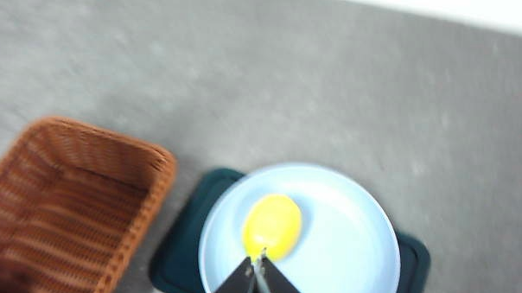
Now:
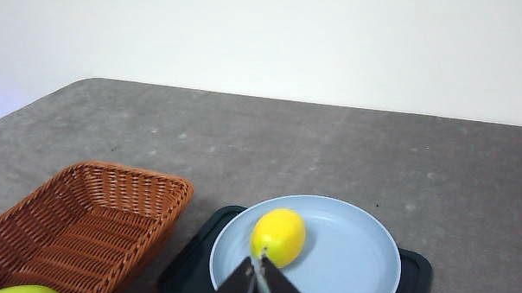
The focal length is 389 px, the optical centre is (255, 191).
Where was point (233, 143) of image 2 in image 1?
[219, 64]
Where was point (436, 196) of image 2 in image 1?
[448, 154]
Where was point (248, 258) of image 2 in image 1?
on the gripper
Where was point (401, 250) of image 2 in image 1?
[401, 235]
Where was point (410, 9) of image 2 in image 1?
out of view
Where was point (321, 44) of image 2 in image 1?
out of view
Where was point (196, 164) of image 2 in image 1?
[177, 98]
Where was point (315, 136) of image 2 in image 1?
[318, 53]
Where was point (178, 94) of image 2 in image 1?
out of view
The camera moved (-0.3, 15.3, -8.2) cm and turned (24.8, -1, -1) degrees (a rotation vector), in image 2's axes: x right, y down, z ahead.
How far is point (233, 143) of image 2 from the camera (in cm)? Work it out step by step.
Same point in image 1: (219, 64)
Lens distortion: small
Without the rotation = (219, 64) rotated by (-24.8, 1, 1) degrees = (228, 236)
Shift in y = 236 - 143 = 93 px
Pixels from centre = 236 - 191 = 45 px
Depth = (focal length × move down - pixels from centre × move ahead) / shift = (389 × 15.3 - 45 × (-8.2)) / 93 = (5951.7 - (-369)) / 93 = 6320.7 / 93 = 68.0 cm
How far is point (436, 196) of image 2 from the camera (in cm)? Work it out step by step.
Same point in image 1: (448, 154)
Lens distortion: small
Without the rotation = (448, 154) rotated by (-24.8, 1, 1) degrees = (467, 332)
Shift in y = 332 - 196 = 136 px
Pixels from centre = 332 - 191 = 141 px
Depth = (focal length × move down - pixels from centre × move ahead) / shift = (389 × 15.3 - 141 × (-8.2)) / 136 = (5951.7 - (-1156.2)) / 136 = 7107.9 / 136 = 52.3 cm
